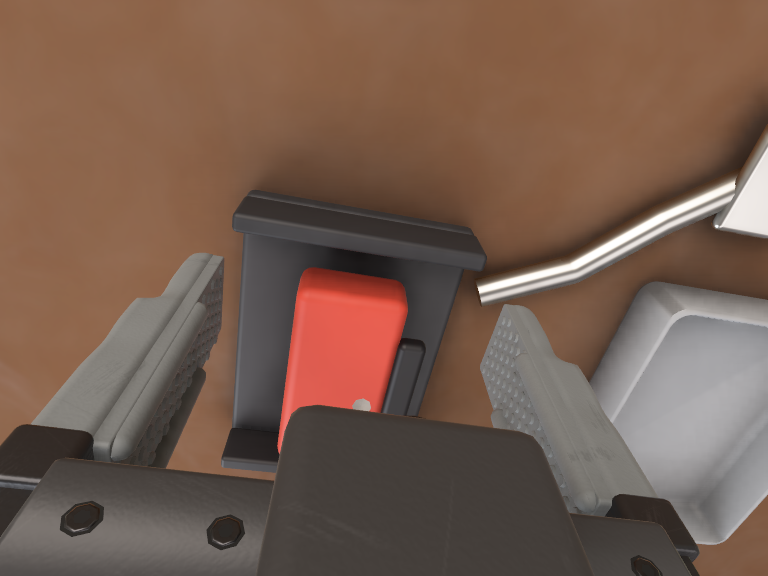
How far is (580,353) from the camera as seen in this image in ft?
0.829

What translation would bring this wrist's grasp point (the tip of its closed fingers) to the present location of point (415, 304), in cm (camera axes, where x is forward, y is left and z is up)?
(6.3, -2.2, 0.2)

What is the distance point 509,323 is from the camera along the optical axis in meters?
0.149

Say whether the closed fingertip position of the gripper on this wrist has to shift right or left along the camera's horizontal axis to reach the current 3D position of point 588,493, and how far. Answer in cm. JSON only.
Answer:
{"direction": "right", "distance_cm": 4.8}

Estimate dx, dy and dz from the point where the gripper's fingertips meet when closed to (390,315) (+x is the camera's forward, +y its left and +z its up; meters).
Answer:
(0.027, -0.010, -0.002)

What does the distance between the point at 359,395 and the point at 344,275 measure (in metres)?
0.053

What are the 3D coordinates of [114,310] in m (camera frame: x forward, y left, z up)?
(0.227, 0.131, -0.011)

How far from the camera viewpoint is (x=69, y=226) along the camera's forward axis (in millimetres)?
205

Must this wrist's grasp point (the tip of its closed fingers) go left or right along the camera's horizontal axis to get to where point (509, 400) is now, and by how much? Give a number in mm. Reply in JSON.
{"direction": "right", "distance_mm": 45}

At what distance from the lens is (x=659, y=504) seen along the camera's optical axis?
0.092m

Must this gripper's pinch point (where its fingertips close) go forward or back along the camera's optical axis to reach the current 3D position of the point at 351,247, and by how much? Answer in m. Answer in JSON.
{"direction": "forward", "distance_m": 0.023}

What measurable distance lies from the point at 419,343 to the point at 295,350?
51mm

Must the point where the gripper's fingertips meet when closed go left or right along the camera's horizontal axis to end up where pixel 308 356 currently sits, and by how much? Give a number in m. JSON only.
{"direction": "left", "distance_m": 0.024}

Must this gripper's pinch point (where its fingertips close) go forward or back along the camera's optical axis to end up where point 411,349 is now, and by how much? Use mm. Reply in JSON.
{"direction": "forward", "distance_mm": 34}

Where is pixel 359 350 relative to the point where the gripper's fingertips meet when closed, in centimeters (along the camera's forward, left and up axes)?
(3.5, 0.3, -1.6)

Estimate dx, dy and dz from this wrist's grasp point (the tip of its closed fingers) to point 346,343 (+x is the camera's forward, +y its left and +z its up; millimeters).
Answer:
(33, 8, -13)

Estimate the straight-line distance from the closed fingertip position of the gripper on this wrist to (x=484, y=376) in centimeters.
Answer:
4.8

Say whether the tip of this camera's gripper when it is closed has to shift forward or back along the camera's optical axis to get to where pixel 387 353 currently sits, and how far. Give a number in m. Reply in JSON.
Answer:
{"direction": "forward", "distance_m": 0.036}

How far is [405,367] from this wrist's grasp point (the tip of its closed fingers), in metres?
0.048
